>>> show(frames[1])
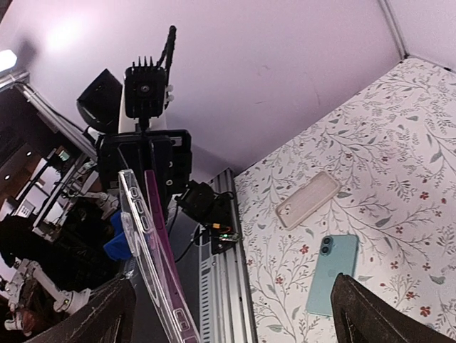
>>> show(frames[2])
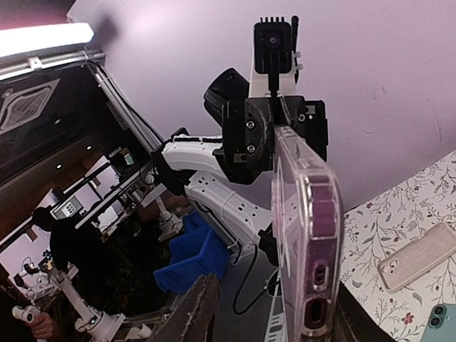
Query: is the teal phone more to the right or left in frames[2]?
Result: right
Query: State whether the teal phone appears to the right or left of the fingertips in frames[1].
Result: right
